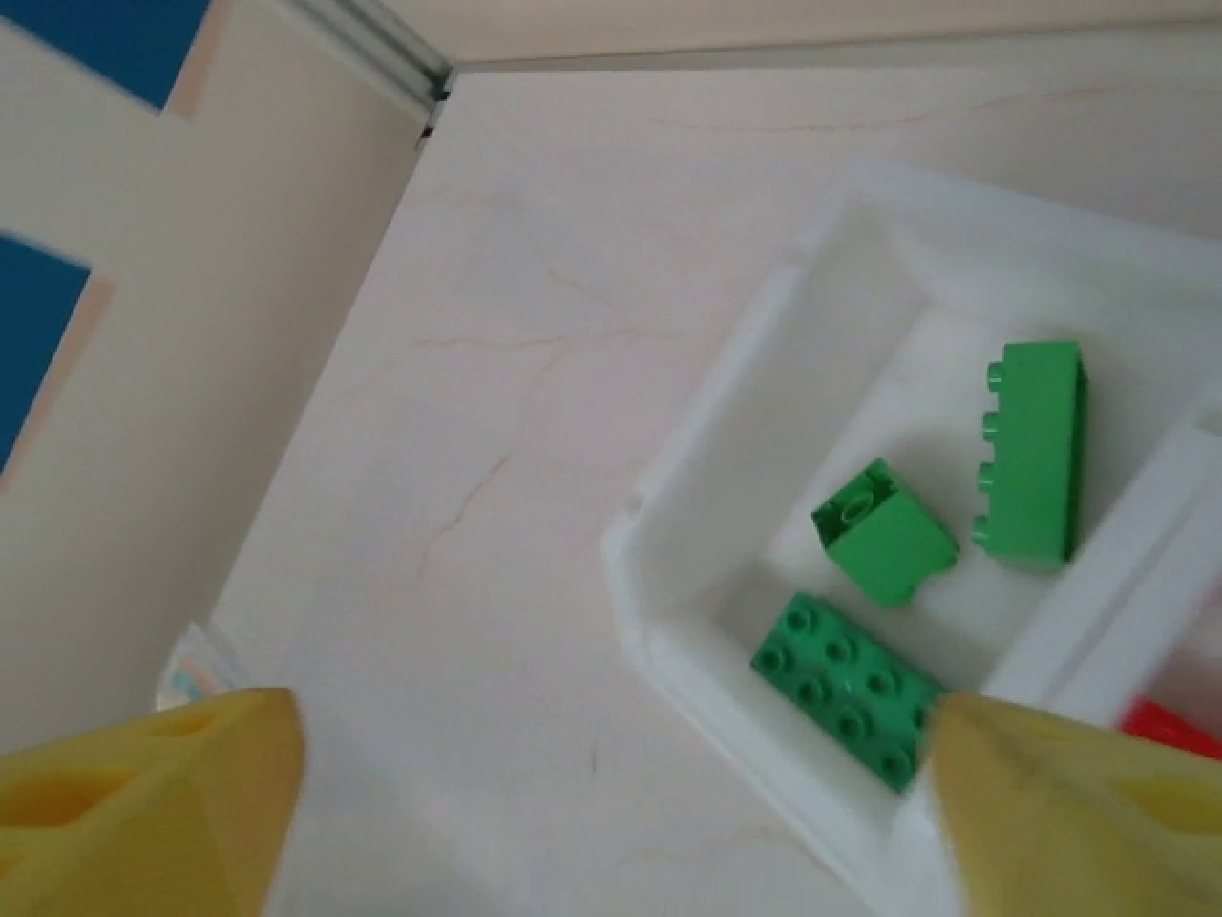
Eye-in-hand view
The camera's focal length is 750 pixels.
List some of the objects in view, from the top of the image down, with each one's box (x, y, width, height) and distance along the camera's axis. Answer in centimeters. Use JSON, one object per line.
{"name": "white plastic bin", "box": [603, 164, 619, 742], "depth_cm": 25.5}
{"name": "green toy brick", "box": [972, 340, 116, 227], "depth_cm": 20.8}
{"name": "white plastic bin", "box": [876, 390, 346, 527], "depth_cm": 15.0}
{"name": "green toy brick", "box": [813, 460, 146, 146], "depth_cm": 23.5}
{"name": "green toy brick", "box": [750, 594, 195, 199], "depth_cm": 22.9}

